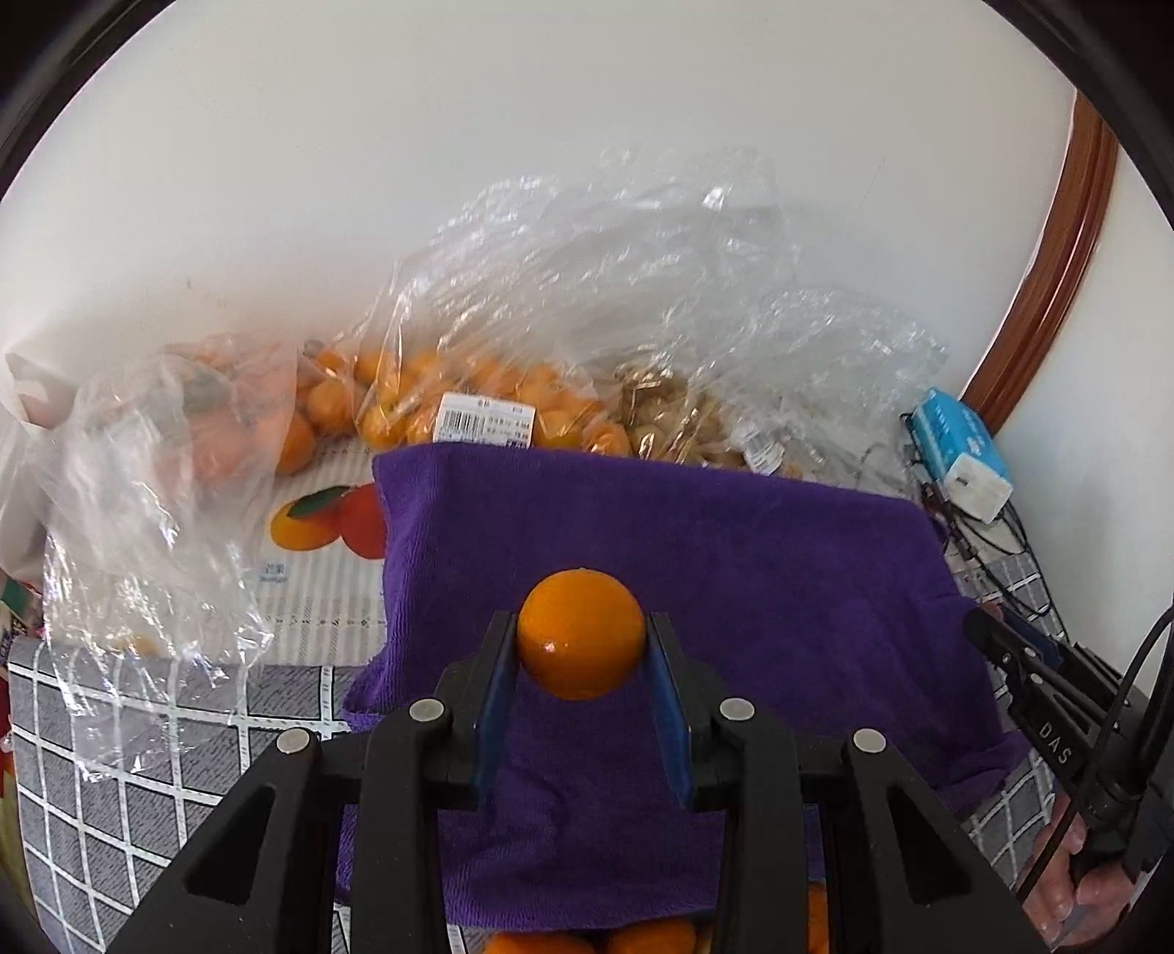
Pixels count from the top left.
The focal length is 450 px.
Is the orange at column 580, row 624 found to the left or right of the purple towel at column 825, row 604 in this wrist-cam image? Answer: left
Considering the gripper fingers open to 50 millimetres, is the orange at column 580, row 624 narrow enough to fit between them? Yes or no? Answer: yes
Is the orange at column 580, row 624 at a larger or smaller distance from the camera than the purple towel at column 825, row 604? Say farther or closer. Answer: closer
